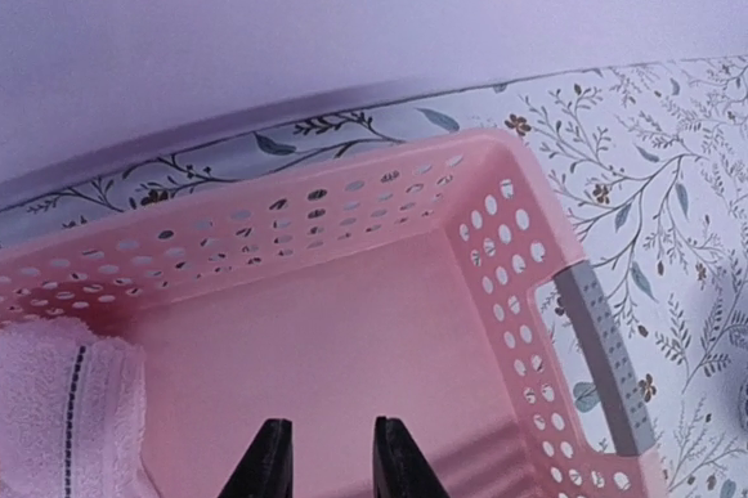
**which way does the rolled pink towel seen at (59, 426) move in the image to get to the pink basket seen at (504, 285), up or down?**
up

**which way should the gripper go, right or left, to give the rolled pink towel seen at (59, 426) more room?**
right

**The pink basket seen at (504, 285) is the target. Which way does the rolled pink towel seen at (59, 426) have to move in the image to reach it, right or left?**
right

